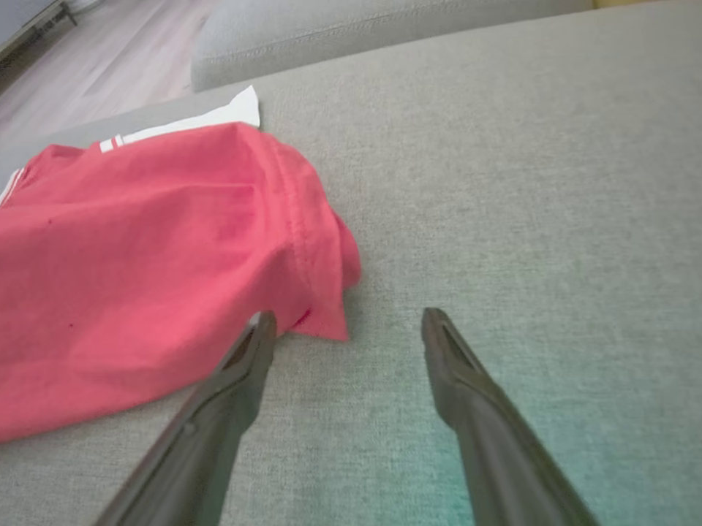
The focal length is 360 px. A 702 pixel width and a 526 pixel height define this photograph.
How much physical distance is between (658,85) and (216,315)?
26.6cm

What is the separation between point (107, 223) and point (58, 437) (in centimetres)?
10.2

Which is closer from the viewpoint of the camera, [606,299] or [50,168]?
[606,299]

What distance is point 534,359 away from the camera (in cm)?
13.1

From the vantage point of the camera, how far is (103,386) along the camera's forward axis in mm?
146

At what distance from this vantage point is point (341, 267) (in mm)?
130

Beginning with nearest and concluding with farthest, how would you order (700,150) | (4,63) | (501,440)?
(501,440)
(700,150)
(4,63)

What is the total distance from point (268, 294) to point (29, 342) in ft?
0.376

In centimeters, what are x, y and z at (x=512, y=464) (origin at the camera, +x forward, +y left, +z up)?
(6.3, -3.0, -3.7)

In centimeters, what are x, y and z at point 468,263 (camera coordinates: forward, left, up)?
(15.9, -5.1, 0.0)

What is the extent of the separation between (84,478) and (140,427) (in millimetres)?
31

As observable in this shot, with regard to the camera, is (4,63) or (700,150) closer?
(700,150)

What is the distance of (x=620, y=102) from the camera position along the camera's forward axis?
0.672ft

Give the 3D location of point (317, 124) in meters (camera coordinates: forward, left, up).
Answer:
(0.250, 0.022, 0.093)

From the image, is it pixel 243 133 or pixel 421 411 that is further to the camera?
pixel 243 133

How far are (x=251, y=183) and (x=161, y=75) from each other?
164.8cm

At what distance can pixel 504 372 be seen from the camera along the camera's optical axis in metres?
0.131

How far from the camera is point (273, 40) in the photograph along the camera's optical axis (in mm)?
503

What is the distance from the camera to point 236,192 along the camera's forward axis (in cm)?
14.9

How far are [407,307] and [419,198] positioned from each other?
0.207ft

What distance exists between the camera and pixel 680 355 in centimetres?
12.3

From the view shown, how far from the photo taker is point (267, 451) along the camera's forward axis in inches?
5.13

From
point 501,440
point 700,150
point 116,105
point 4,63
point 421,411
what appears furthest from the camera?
point 4,63
